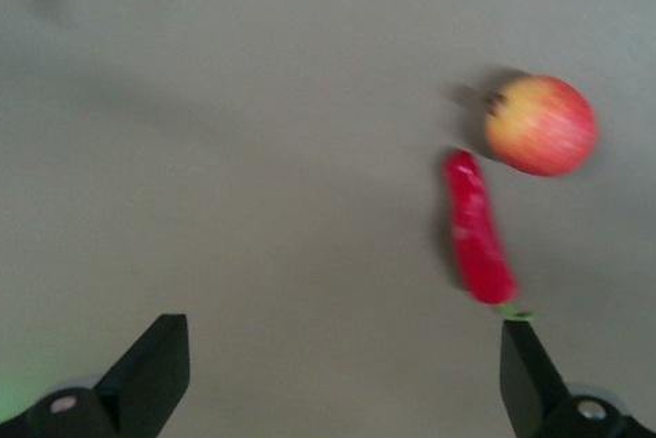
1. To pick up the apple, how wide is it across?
3.0in
